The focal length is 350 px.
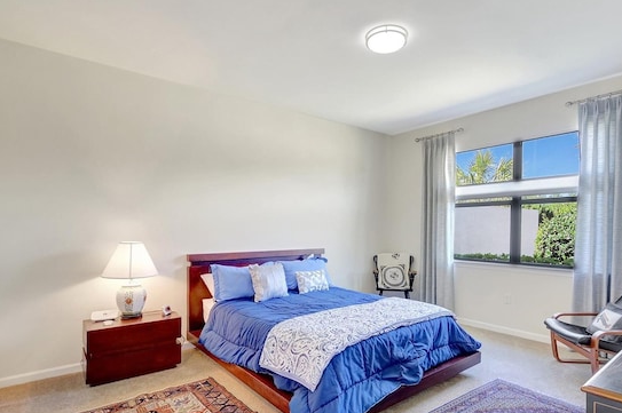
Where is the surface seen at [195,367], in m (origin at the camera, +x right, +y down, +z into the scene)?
(-1.07, 1.50, 3.27)

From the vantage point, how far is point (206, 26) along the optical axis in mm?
2723

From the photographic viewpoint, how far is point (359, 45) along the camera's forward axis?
292cm

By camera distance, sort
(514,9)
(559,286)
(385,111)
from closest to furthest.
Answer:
(514,9), (559,286), (385,111)

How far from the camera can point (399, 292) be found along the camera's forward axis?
530cm

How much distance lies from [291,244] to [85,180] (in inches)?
92.4

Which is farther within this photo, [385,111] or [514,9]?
[385,111]

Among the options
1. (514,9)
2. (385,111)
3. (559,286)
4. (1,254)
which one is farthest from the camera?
(385,111)

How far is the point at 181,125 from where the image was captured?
3849 mm

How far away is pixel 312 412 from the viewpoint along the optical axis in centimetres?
201

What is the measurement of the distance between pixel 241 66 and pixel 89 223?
201cm

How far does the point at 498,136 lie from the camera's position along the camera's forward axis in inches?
172

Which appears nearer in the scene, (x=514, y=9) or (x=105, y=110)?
(x=514, y=9)

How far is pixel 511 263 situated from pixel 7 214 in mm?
5143

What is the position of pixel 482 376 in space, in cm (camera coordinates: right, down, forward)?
(151, 150, 296)

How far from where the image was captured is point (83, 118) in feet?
10.9

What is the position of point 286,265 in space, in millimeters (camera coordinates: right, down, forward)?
(-271, 694, 4071)

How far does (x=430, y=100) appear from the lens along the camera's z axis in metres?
4.13

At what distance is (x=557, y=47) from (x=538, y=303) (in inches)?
107

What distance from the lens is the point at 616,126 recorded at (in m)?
3.33

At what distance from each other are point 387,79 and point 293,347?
2707 millimetres

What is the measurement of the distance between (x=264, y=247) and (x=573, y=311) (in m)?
3.48

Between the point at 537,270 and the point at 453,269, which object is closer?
the point at 537,270
